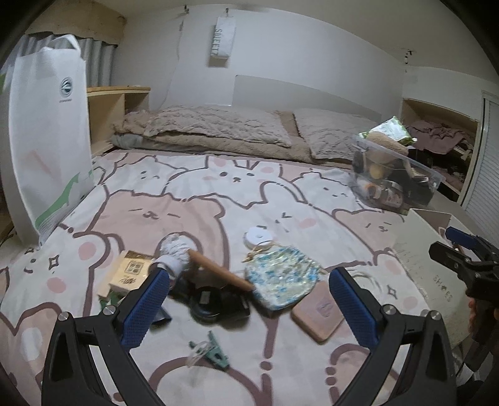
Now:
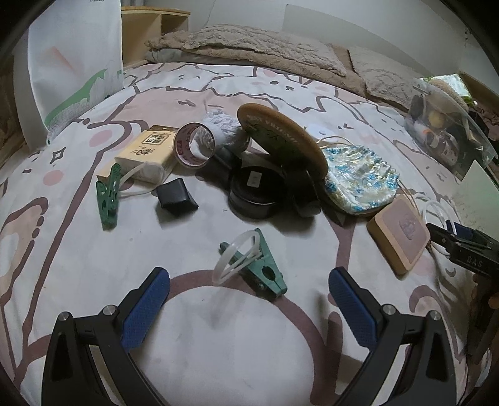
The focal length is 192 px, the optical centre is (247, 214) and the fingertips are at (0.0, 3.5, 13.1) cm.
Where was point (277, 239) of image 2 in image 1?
[223, 335]
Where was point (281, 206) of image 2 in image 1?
[225, 313]
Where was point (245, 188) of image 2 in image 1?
[199, 305]
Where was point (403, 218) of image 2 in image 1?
[320, 303]
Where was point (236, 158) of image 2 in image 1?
[191, 283]
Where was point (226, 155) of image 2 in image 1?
[184, 283]
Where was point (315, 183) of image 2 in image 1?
[245, 296]
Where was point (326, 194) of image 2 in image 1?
[255, 300]
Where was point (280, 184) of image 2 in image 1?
[221, 301]
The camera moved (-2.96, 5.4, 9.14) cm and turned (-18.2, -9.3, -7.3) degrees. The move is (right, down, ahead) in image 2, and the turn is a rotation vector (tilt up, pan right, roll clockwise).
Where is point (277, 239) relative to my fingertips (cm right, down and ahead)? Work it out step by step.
In image 1: (223, 335)
Lens distortion: too large to triangulate
Depth ≈ 14.3 cm
Right of the camera = (x − centre x) × depth ÷ focal length = (277 − 247) × 14.3 ÷ 192 = 2.2 cm
Down from the camera = (y − centre y) × depth ÷ focal length = (239 − 214) × 14.3 ÷ 192 = 1.9 cm
Offset = (right, down, depth) − fingertips = (2.2, 1.9, 14.3) − (0.0, 3.5, 13.1) = (2.2, -1.6, 1.2) cm
Would closing now pinch that exact spot? no
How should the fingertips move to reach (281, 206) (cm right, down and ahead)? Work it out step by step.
In image 1: (225, 313)
Lens distortion: too large to triangulate
Depth ≈ 15.6 cm
Right of the camera = (x − centre x) × depth ÷ focal length = (281 − 247) × 15.6 ÷ 192 = 2.8 cm
Down from the camera = (y − centre y) × depth ÷ focal length = (206 − 214) × 15.6 ÷ 192 = -0.7 cm
Offset = (right, down, depth) − fingertips = (2.8, -0.7, 15.6) − (0.0, 3.5, 13.1) = (2.8, -4.2, 2.5) cm
Would closing now pinch that exact spot? no
